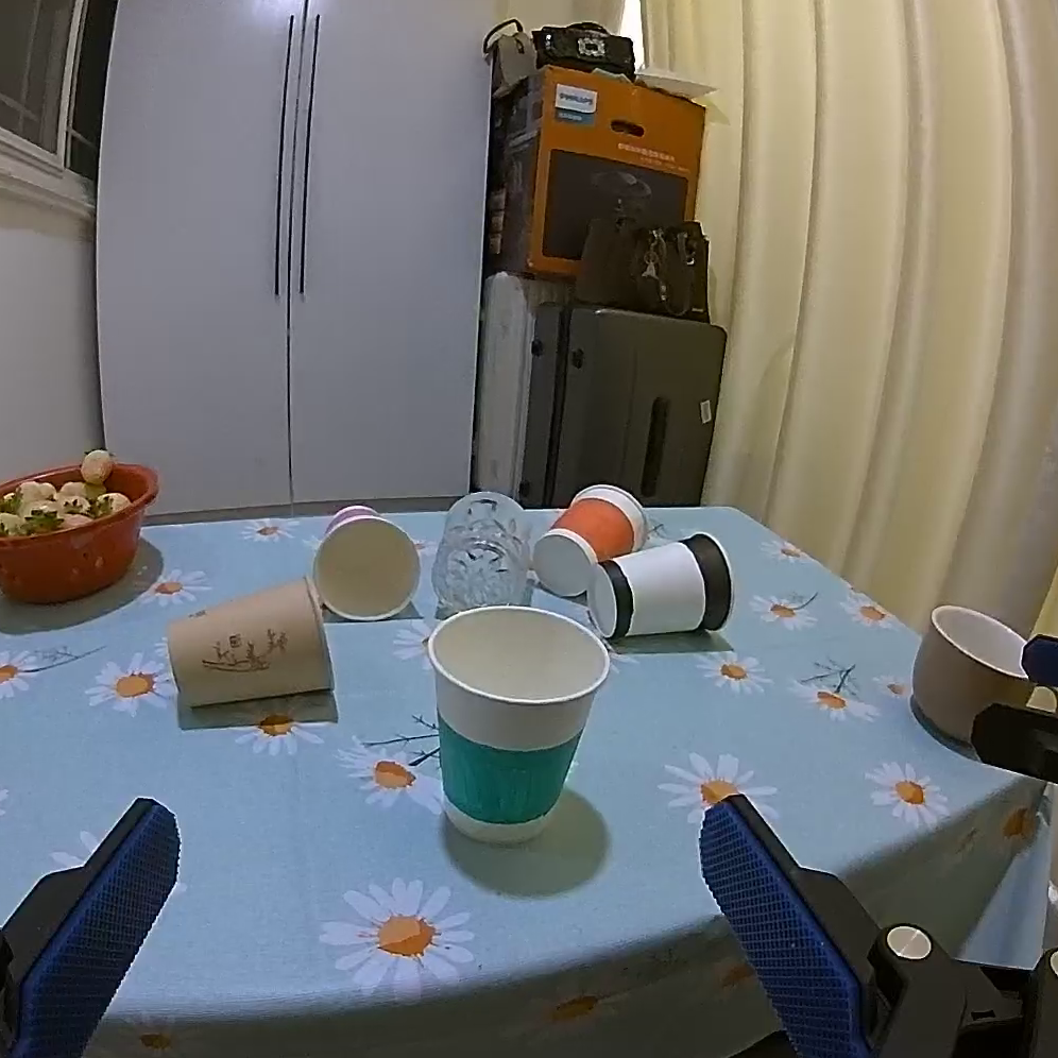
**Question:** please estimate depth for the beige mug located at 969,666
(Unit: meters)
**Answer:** 0.326m

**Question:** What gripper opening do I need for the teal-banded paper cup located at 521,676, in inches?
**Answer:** 2.4in

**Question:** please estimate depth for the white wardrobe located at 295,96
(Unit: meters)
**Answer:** 1.208m

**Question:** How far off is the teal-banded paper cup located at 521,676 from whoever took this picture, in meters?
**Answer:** 0.300m

